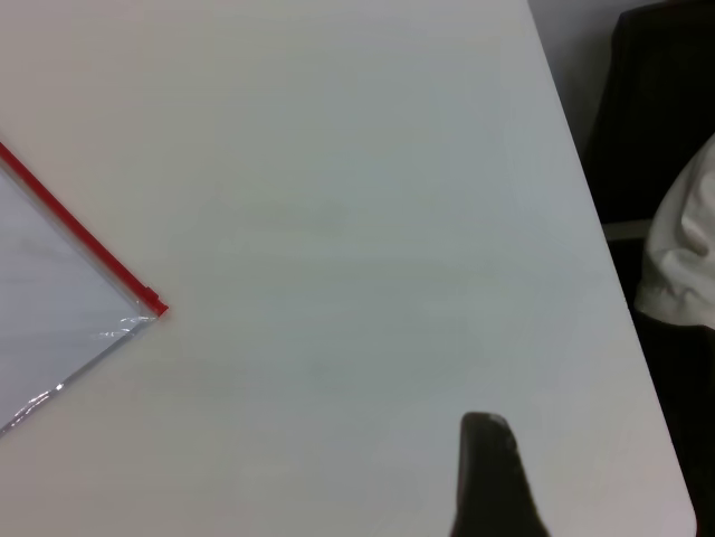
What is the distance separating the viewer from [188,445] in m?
0.464

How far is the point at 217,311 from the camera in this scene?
0.520 metres

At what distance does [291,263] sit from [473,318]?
15.1 cm

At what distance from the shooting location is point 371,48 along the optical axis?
69.0 centimetres

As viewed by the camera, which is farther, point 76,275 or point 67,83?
point 67,83

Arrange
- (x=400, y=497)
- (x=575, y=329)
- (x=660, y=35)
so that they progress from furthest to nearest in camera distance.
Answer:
(x=660, y=35)
(x=575, y=329)
(x=400, y=497)

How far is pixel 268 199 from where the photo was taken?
581mm

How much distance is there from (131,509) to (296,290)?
0.194 metres

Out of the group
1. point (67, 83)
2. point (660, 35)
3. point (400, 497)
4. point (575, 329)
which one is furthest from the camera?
point (660, 35)

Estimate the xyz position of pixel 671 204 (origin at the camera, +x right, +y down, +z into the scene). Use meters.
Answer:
(0.395, -0.086, 0.846)

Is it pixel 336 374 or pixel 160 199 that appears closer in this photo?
pixel 336 374

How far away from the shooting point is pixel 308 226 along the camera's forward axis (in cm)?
56.8

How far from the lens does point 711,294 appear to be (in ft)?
2.611

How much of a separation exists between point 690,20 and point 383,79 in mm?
381

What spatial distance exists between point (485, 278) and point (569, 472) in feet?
0.528

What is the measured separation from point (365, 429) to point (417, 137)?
28.4 centimetres

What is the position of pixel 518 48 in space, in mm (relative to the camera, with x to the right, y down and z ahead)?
(171, -231, 701)

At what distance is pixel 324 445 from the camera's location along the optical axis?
18.47 inches

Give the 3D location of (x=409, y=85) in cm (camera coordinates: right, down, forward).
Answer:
(5.7, -18.4, 66.5)

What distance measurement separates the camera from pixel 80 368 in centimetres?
49.0

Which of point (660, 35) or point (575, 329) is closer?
point (575, 329)

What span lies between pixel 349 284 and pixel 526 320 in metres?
0.141

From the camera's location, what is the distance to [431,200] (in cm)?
59.0
